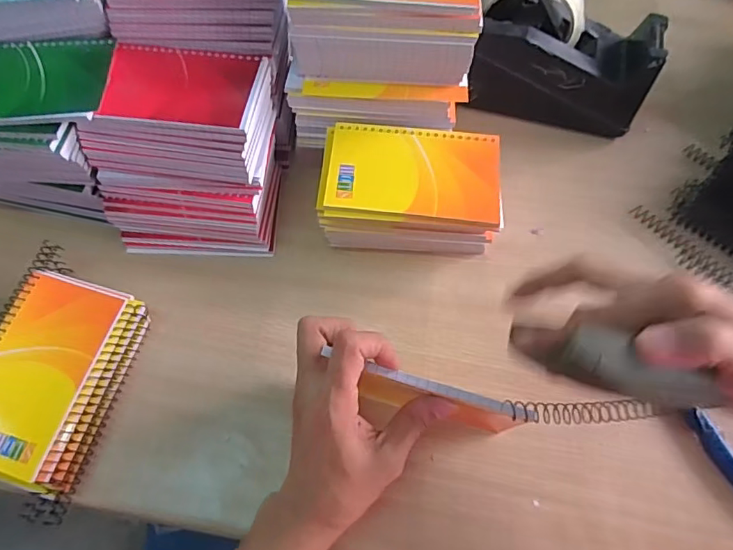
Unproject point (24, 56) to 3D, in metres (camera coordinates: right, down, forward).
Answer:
(-0.264, -0.169, 0.360)

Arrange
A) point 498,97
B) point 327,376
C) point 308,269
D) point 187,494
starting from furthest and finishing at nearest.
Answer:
1. point 498,97
2. point 308,269
3. point 187,494
4. point 327,376

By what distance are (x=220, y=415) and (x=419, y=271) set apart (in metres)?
0.194

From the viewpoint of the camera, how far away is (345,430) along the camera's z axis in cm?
30.5

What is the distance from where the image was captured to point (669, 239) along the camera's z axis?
460 millimetres

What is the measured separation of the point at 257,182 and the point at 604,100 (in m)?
0.316

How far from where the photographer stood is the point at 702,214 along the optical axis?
47.2 cm

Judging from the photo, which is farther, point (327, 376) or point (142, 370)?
point (142, 370)

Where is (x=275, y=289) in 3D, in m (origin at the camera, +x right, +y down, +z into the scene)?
(-0.078, 0.012, 0.431)

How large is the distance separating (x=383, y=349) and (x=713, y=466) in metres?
0.254

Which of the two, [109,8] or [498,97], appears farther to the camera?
[498,97]

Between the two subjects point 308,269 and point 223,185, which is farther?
point 308,269

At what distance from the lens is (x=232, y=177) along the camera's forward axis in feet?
1.225

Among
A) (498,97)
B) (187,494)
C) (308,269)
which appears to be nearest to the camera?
(187,494)

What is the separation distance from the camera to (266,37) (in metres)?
0.381

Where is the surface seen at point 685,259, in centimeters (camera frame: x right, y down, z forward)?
(25.8, -1.5, 45.3)

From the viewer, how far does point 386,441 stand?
321 millimetres

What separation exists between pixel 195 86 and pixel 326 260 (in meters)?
0.177

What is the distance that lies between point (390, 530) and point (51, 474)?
229 mm

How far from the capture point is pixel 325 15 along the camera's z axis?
1.126 feet

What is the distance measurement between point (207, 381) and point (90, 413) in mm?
84

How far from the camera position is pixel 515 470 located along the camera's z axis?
1.253ft

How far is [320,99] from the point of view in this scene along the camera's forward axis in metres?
0.412
